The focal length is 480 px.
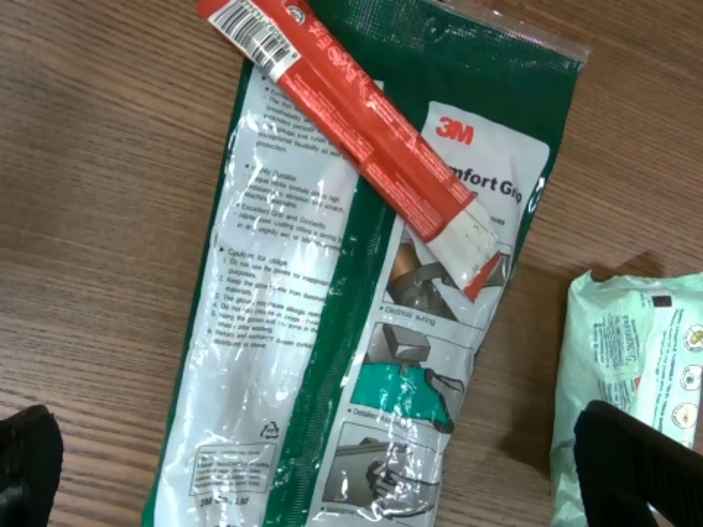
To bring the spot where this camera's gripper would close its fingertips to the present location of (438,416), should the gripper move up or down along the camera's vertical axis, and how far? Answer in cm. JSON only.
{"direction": "down", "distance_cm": 3.3}

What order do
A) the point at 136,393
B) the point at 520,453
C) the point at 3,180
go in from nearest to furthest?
1. the point at 3,180
2. the point at 136,393
3. the point at 520,453

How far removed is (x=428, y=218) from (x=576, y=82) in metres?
0.10

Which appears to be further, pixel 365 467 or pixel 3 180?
pixel 365 467

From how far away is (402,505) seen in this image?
213 millimetres

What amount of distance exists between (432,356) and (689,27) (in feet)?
0.65

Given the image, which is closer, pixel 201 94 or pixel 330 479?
pixel 201 94

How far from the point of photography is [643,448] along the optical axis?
0.08 m

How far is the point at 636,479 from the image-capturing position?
0.07 m

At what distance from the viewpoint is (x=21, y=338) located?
18.3cm

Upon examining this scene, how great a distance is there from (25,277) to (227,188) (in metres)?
0.09

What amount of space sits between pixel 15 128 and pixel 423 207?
15.8 centimetres

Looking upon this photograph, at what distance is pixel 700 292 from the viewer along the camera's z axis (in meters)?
0.23

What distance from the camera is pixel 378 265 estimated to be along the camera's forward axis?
0.652 ft

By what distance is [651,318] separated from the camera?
214 millimetres

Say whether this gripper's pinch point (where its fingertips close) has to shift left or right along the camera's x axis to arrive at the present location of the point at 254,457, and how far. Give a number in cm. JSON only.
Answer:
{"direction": "left", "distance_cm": 3.6}

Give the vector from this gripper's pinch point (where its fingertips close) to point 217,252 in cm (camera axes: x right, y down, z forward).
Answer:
(-4.6, -3.8, 8.5)

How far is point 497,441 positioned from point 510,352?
46 mm

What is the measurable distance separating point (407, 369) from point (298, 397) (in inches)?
1.91

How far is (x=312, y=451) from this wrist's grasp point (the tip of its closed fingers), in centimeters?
12.2

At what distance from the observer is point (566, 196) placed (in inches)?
8.95

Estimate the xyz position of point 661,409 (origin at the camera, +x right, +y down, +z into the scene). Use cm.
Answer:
(14.3, 6.8, 22.5)

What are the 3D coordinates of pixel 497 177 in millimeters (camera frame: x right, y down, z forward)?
(61, -36, 202)

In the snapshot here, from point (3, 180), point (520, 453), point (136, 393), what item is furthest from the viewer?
point (520, 453)

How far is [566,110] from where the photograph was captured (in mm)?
215

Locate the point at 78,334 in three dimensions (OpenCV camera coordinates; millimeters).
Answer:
(-111, 29, 188)

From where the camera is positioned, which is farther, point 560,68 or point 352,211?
point 560,68
